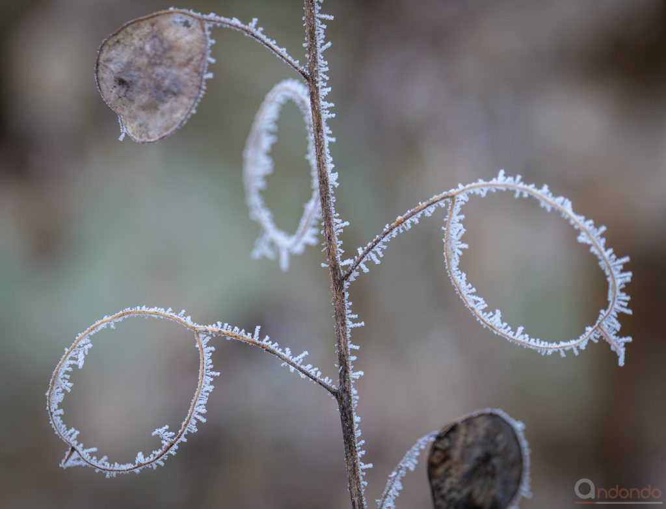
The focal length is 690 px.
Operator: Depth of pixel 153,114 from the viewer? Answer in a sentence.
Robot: Pixel 153,114 is at a depth of 14.9 cm.
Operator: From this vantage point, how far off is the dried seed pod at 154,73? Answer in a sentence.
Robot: The range from the camera to the dried seed pod at 154,73 is 14.8 cm.
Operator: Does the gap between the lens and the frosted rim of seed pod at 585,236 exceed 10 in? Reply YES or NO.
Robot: NO
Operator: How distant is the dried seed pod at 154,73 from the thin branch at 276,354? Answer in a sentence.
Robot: The 3D distance between the thin branch at 276,354 and the dried seed pod at 154,73 comes to 6.6 cm.
